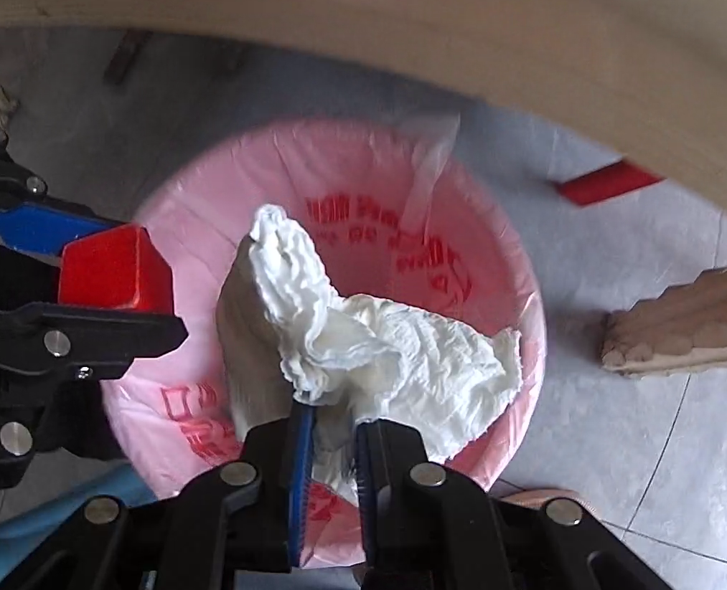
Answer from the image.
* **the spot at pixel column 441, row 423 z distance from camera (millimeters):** 108
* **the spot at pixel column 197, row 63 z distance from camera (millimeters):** 614
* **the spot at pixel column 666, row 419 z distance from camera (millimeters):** 443
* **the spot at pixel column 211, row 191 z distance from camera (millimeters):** 272
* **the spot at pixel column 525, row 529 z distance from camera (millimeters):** 69
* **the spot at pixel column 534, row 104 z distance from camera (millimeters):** 151
